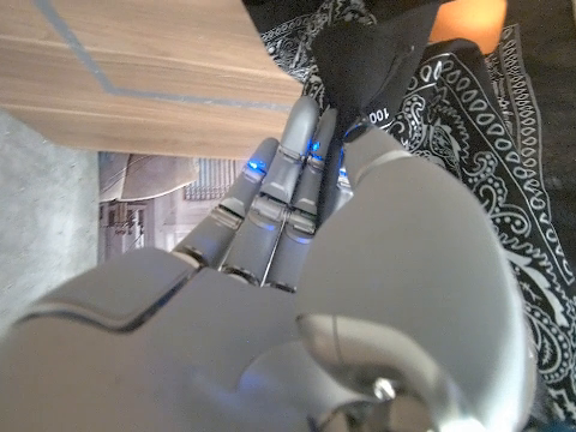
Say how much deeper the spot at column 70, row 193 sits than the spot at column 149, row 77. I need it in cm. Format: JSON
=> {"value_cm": 26}
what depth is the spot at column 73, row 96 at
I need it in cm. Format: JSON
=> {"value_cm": 51}
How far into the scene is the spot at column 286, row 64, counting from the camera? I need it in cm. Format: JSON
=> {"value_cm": 39}
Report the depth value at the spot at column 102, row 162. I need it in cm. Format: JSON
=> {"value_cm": 74}
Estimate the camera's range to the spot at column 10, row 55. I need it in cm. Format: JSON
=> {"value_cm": 43}
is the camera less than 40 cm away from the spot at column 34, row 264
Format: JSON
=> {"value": false}
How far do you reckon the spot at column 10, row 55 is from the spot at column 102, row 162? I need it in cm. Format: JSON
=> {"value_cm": 33}
